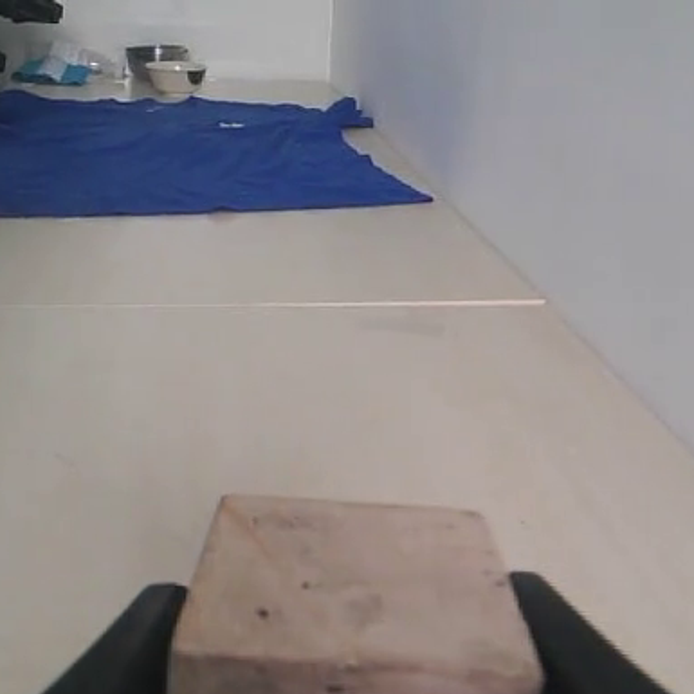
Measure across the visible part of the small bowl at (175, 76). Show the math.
Physical size ≈ 10.6 cm
Opposite edges: (152, 79), (204, 79)
Apparent size = 204 - 152 = 52 px
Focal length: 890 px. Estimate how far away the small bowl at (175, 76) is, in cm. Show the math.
Distance from the camera = focal length × physical size / apparent size = 890 × 10.6 / 52 = 181.4 cm
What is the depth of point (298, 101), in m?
1.753
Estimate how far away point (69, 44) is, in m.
1.947
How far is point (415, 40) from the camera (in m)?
1.264
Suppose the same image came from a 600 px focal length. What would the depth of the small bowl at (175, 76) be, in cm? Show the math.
Distance from the camera = focal length × physical size / apparent size = 600 × 10.6 / 52 = 122.3 cm
